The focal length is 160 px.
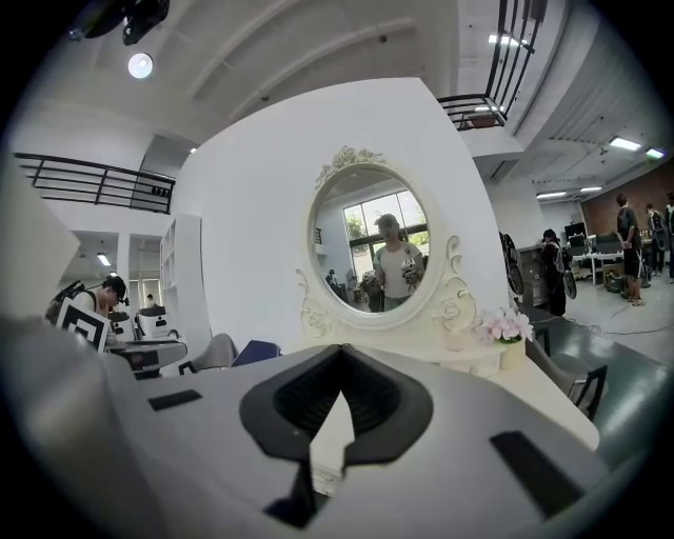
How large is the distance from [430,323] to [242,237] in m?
1.078

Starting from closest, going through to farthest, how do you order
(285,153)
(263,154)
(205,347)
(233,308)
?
(285,153) < (263,154) < (233,308) < (205,347)

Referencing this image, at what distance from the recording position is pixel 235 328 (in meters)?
0.985

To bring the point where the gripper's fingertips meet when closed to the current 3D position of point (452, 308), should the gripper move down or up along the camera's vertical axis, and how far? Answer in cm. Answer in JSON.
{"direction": "down", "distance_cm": 7.4}

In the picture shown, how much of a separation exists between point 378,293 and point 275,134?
1135mm

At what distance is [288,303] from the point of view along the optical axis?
747 millimetres

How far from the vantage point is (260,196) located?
2.721 ft

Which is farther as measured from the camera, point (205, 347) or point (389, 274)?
point (205, 347)

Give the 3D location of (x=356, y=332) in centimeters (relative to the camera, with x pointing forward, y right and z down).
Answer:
(57.2, 6.2, 24.0)

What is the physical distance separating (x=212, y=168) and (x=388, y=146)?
5.788 ft

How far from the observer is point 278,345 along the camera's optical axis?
0.792 meters

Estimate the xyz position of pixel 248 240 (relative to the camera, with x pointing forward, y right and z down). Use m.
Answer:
(0.878, -0.555, -0.169)

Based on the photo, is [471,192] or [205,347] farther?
[205,347]

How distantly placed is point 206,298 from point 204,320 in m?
0.205

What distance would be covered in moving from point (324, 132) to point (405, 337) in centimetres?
96.9

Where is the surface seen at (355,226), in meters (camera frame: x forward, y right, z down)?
(0.613, 0.061, -0.164)

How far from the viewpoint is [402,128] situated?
50.3cm

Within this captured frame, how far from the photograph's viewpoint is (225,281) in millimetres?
1014

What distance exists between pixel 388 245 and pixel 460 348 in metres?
0.403

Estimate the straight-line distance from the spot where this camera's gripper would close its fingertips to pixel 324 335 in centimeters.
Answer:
57.0

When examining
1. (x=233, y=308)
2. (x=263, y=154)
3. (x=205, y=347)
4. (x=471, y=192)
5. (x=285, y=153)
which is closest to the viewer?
(x=471, y=192)

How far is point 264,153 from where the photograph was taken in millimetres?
836

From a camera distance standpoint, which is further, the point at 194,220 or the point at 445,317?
the point at 194,220

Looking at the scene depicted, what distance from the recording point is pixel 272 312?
80.1 centimetres

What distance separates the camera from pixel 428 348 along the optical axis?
406 mm

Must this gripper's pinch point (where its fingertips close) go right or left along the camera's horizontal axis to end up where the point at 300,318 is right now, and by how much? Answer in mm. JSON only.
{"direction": "left", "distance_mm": 165}

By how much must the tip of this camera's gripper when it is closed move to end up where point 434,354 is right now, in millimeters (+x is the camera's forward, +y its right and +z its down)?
(261, 266, 182)
